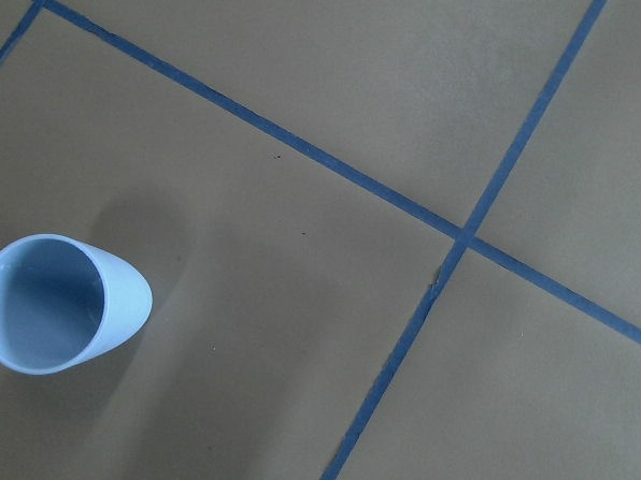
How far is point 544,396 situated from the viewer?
14.43 inches

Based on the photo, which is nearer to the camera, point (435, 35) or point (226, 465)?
point (226, 465)

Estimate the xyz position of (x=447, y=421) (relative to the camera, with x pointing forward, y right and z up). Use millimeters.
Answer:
(366, 94, -134)

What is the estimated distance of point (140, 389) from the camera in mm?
372

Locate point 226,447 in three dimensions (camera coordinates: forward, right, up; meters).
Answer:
(0.366, -0.070, -0.154)

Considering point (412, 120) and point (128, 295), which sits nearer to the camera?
point (128, 295)

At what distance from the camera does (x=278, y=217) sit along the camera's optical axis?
385 millimetres

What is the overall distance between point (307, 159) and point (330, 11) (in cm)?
12.5

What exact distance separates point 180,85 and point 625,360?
0.40 meters

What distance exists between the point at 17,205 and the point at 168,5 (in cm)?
20.1

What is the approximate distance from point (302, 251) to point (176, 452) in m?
0.18

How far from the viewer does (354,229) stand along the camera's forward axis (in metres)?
0.38

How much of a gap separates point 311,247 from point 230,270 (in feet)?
0.21

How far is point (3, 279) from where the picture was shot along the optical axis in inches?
11.93

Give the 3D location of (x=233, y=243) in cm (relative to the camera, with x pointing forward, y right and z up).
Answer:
(38.4, -6.7, -0.3)

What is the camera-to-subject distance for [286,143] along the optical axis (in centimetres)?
39.2

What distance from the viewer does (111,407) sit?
1.218 ft

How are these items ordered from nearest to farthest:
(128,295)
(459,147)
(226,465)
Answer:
(128,295) → (226,465) → (459,147)

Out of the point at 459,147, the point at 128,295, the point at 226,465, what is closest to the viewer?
the point at 128,295

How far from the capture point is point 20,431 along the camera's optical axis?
14.59 inches

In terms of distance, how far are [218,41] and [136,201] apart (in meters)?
0.14

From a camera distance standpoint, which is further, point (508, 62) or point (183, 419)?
point (508, 62)

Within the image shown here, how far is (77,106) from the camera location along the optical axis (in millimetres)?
399
